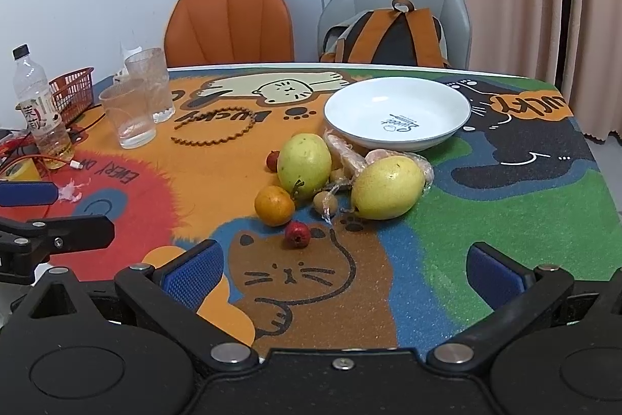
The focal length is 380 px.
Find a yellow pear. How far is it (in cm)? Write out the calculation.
Position in the image: (387, 189)
Opposite edges: (351, 200), (424, 176)
Size in the image = sqrt((424 - 351)^2 + (200 - 176)^2) = 77 px
Real size: about 7.7 cm
Distance = focal length * real size / size in the image = 380 * 7.7 / 77 = 38.0 cm
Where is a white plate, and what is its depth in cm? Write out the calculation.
Position in the image: (398, 113)
Opposite edges: (324, 108), (467, 119)
Size in the image = sqrt((467 - 324)^2 + (119 - 108)^2) = 143 px
Real size: about 20.1 cm
Distance = focal length * real size / size in the image = 380 * 20.1 / 143 = 53.4 cm
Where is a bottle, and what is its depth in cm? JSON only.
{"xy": [31, 83], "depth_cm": 46.5}
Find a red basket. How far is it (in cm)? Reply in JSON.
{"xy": [73, 95], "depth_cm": 78.4}
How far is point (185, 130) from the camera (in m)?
0.61
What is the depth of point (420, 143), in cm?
45.0
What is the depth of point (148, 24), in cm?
114.9
